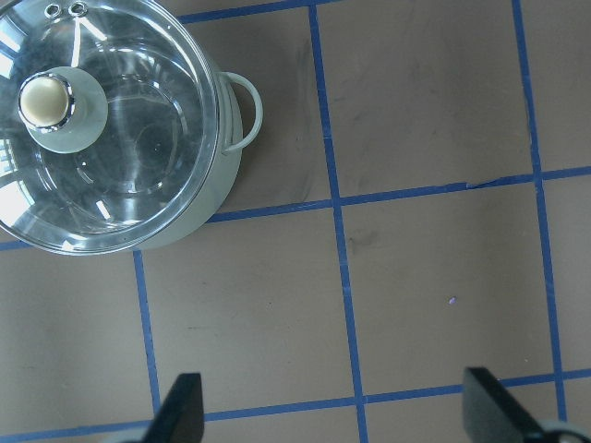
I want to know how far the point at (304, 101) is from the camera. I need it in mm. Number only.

500

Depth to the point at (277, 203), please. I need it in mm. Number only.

504

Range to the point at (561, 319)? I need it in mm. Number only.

500

